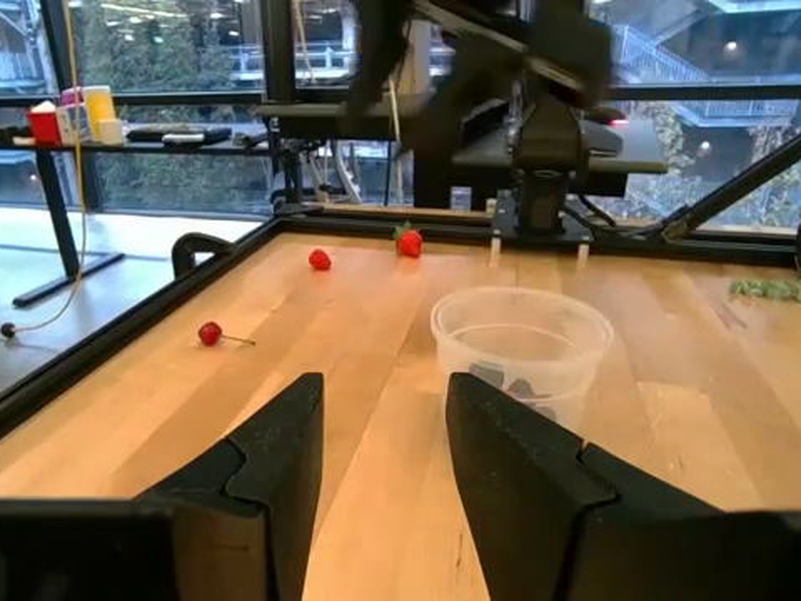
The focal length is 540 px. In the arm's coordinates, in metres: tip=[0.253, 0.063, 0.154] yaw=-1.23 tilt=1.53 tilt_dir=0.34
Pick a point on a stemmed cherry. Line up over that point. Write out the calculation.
Stemmed cherry: at (209, 334)
Spot straight below the gripper: below the picture
Gap right in the picture ~ -0.130 m
Gap up in the picture ~ 0.344 m
Picture right, in the arm's axes = (cos(yaw), sin(yaw)) = (cos(-1.23), sin(-1.23)) = (0.334, -0.942)
Picture up, in the arm's axes = (-sin(yaw), cos(yaw)) = (0.942, 0.334)
Move = gap right * picture right + gap up * picture up = -0.130 * (0.334, -0.942) + 0.344 * (0.942, 0.334) = (0.281, 0.237) m
Target = tip + move = (0.253, 0.063) + (0.281, 0.237) = (0.534, 0.300) m
Length of the move = sqrt(0.281**2 + 0.237**2) = 0.368 m
Lined up already (within 0.02 m)? 0.368 >= 0.02, so no
